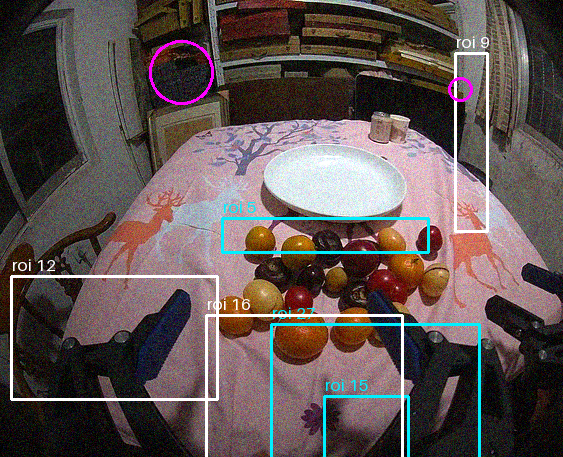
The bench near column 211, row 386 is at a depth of 15.1cm.
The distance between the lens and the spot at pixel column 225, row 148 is 57.9cm.
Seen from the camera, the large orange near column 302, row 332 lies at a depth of 16.2cm.
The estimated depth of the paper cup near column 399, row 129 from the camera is 54.3cm.
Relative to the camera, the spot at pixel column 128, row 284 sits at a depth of 23.5cm.
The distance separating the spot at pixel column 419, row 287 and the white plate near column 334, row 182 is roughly 24.6cm.
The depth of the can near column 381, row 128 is 54.0cm.
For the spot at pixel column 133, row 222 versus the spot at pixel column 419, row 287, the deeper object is the spot at pixel column 133, row 222.
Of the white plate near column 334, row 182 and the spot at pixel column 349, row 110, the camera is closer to the white plate near column 334, row 182.
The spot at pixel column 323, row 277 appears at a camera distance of 22.4cm.
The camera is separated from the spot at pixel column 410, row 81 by 111.2cm.
